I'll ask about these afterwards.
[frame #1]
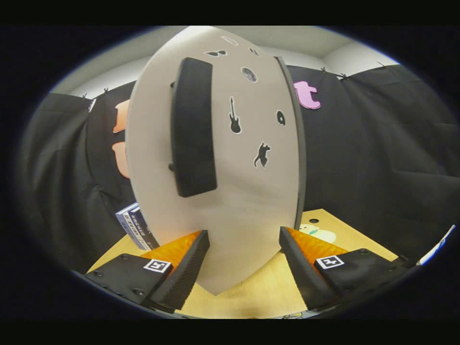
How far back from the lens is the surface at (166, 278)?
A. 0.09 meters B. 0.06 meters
B.
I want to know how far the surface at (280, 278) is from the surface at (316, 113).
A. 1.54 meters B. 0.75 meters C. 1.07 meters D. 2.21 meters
C.
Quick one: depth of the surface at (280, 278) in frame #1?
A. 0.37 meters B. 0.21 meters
A.
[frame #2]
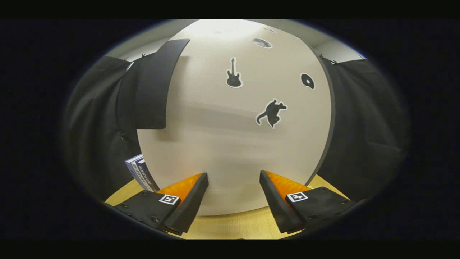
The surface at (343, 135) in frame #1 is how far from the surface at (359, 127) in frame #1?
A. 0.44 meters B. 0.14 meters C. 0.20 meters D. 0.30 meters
C.
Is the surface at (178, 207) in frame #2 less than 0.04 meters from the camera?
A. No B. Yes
A.
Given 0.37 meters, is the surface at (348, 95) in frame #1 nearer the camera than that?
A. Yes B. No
B.
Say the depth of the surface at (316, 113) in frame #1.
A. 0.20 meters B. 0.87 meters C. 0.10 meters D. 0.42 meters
B.
